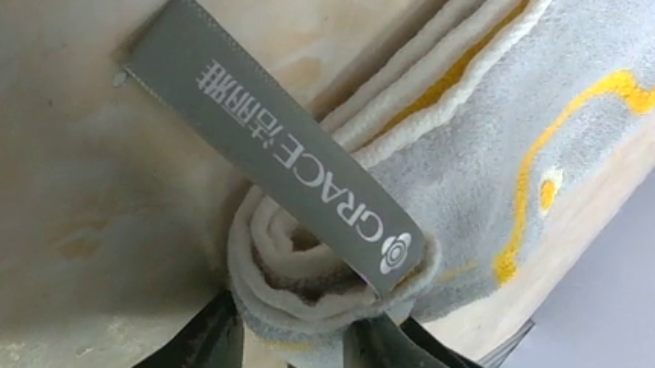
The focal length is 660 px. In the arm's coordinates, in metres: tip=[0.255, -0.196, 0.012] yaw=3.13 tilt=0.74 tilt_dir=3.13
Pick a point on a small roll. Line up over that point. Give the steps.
Small roll: pixel (315, 265)
Spot straight below the gripper: (285, 304)
Error right in the picture ≈ -0.001 m
Error up in the picture ≈ 0.025 m
Picture right, in the arm's axes = (cos(yaw), sin(yaw)) = (cos(3.13), sin(3.13)) = (-1.000, 0.012)
Picture up, in the arm's axes = (-sin(yaw), cos(yaw)) = (-0.012, -1.000)
Move = error right × picture right + error up × picture up = -0.001 × (-1.000, 0.012) + 0.025 × (-0.012, -1.000) = (0.001, -0.025) m
Target = tip + move = (0.255, -0.196) + (0.001, -0.025) = (0.256, -0.221) m
Length of the move = √(0.001² + (-0.025)²) = 0.025 m
Lined up to begin with (within 0.02 m)? 0.025 ≥ 0.02, so no
